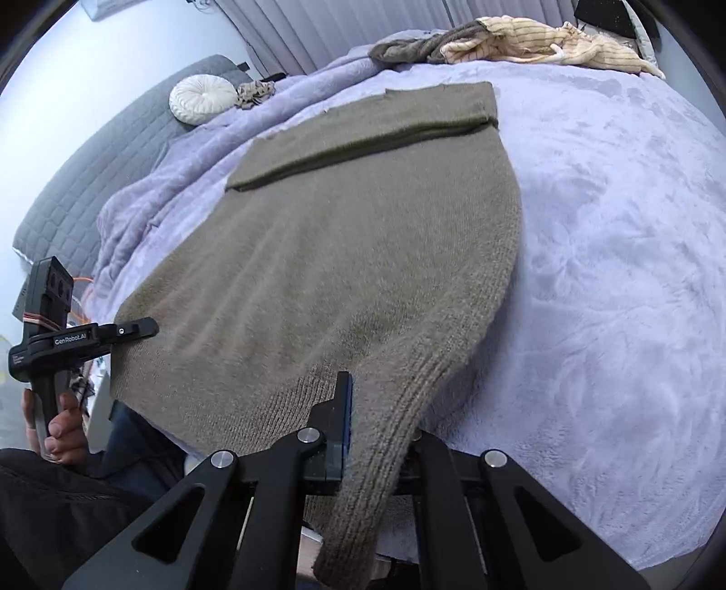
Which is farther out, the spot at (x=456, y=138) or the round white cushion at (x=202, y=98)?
The round white cushion at (x=202, y=98)

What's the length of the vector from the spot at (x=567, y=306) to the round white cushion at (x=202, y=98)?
About 157.7 cm

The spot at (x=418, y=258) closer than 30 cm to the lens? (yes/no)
Yes

